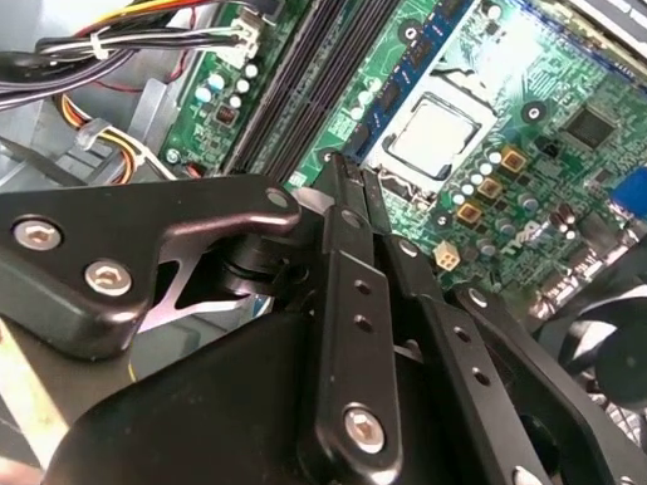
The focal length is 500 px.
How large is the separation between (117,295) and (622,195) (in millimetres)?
276

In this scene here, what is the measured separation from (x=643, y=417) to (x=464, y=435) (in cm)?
16.9

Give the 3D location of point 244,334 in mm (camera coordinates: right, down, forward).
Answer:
(-13, 15, 82)

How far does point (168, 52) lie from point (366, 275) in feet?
0.670

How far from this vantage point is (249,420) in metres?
0.068

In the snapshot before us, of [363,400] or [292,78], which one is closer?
[363,400]

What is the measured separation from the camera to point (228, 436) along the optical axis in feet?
0.211

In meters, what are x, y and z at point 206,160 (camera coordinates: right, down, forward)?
(-0.064, -0.045, 0.271)

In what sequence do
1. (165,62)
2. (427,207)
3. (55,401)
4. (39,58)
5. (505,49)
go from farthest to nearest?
(427,207) > (165,62) > (505,49) > (39,58) > (55,401)

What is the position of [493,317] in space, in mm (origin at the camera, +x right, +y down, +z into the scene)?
(40, 18, 121)

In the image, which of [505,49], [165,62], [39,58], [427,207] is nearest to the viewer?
[39,58]

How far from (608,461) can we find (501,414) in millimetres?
24

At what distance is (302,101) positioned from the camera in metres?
0.245

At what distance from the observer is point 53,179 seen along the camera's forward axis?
0.207 meters

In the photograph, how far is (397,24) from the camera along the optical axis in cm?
22.7

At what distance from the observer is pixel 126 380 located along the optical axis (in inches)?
2.91

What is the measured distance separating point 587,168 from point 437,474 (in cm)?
24.0

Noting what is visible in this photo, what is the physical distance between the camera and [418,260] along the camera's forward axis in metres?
0.129

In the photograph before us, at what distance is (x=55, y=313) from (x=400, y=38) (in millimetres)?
207

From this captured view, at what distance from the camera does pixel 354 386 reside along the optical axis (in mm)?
72

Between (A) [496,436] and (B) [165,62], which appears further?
(B) [165,62]

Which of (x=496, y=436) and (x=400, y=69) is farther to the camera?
(x=400, y=69)

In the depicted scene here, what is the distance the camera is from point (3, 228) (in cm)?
7.1
